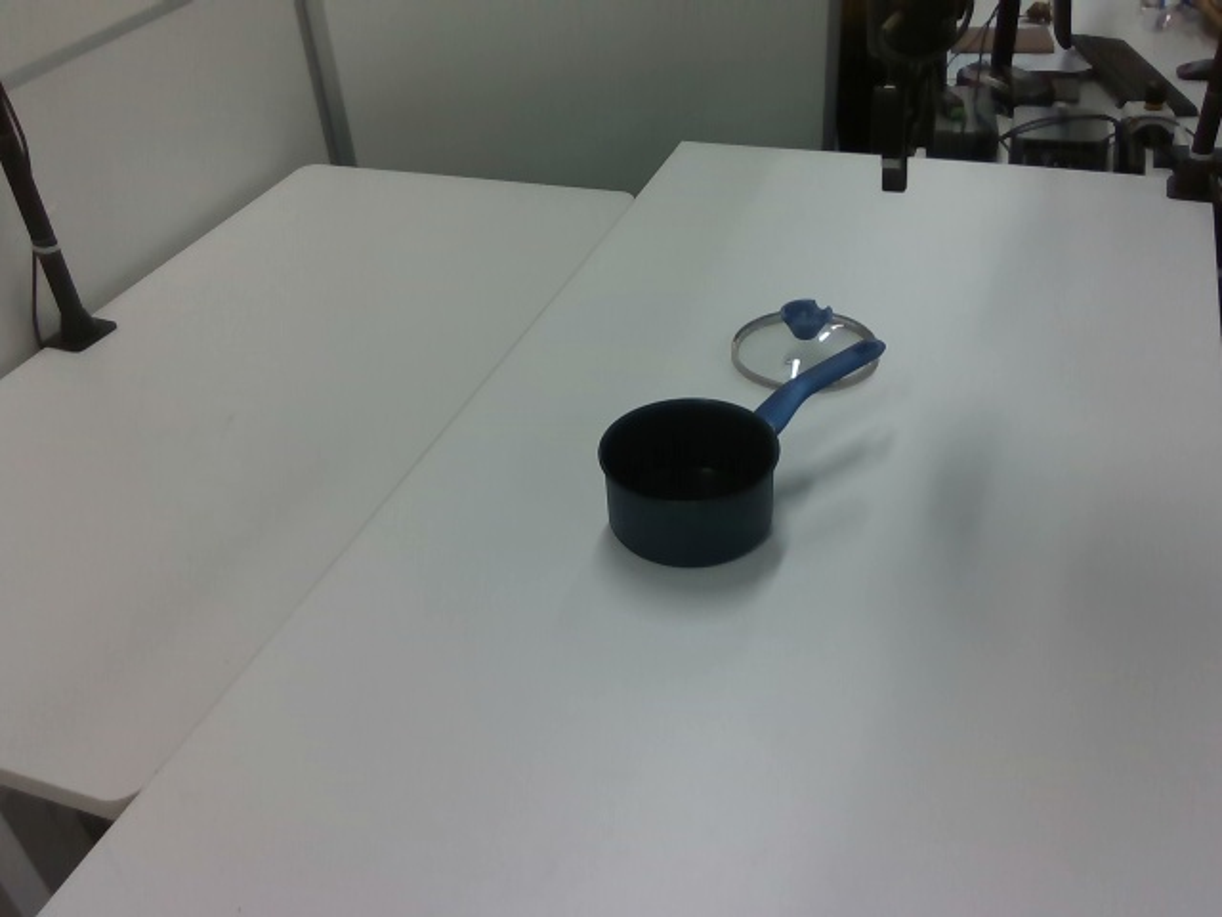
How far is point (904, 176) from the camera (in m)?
1.042
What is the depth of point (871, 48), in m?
1.007
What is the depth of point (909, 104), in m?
1.018
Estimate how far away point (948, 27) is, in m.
0.981
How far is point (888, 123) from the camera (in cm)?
99.5
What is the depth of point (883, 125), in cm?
99.8
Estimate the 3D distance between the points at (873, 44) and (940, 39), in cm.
5.6
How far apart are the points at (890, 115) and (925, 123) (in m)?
0.121
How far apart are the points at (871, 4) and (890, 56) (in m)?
0.046
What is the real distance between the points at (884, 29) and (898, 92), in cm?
5.5
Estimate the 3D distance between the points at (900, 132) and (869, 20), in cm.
10.0
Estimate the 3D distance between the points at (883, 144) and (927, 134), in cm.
12.0
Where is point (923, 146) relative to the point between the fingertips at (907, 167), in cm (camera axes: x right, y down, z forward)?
2.1, -2.7, 2.7
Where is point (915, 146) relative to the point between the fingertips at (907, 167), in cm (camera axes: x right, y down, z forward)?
1.5, -2.8, 3.0
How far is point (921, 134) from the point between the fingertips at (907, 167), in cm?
4.5
